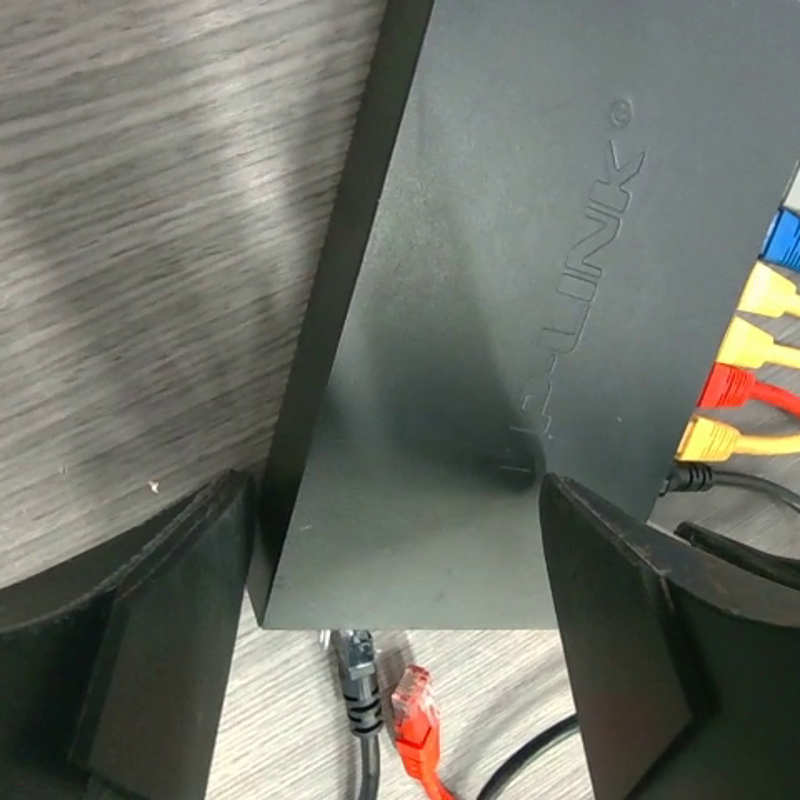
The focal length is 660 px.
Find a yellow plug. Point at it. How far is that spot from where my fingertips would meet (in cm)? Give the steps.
Where the fingertips would meet: at (396, 484), depth ≈ 14.9 cm
Yellow plug: at (767, 295), depth ≈ 17.8 cm
Ahead = object depth - fingertip depth = 17.8 - 14.9 = 2.9 cm
Right of the fingertips ≈ 10.1 cm
Down from the fingertips ≈ -4.8 cm
Total distance = sqrt(ahead^2 + right^2 + down^2) = sqrt(2.9^2 + 10.1^2 + (-4.8)^2) = 11.6 cm
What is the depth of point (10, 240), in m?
0.117
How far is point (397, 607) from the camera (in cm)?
15.1
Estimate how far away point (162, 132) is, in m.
0.121
